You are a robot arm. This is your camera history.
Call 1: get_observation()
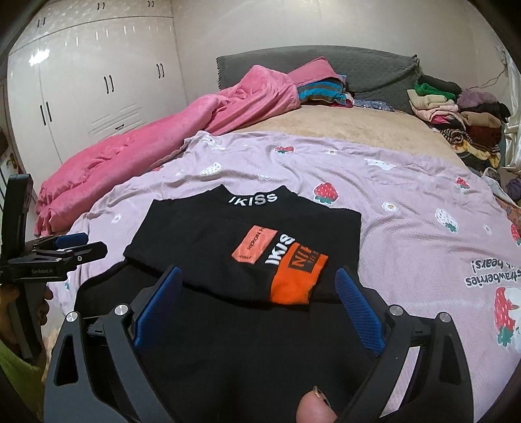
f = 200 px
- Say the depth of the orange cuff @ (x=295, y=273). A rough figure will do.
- I'd say 0.23 metres.
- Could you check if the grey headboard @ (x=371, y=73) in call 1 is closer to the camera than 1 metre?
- No
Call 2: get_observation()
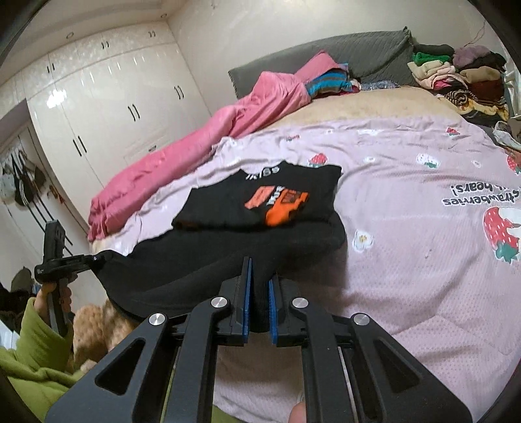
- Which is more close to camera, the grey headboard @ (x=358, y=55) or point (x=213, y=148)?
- Point (x=213, y=148).
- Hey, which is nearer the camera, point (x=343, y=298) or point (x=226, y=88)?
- It looks like point (x=343, y=298) is nearer.
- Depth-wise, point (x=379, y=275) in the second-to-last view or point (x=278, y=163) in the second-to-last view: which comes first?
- Point (x=379, y=275) in the second-to-last view is closer.
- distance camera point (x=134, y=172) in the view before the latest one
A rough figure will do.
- Around 0.57 metres.
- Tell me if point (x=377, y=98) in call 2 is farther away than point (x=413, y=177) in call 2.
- Yes
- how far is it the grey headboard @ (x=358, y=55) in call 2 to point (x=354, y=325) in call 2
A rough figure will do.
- Roughly 2.17 metres in a straight line.
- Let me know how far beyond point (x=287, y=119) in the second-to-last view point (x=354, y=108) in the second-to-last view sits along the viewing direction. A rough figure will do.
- It's 0.24 metres deeper.
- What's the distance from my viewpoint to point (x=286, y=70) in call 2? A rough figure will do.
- I'd estimate 1.72 metres.
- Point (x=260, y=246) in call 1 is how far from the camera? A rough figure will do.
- Depth: 0.28 metres.
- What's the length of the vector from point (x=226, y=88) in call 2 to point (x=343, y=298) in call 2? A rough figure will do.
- Looks like 2.92 metres.
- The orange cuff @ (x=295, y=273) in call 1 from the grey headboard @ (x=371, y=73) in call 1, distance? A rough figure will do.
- Just about 1.98 metres.
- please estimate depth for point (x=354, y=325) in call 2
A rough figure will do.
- Close to 0.06 metres.
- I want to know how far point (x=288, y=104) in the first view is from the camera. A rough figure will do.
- The camera is 1.20 metres from point (x=288, y=104) in the first view.
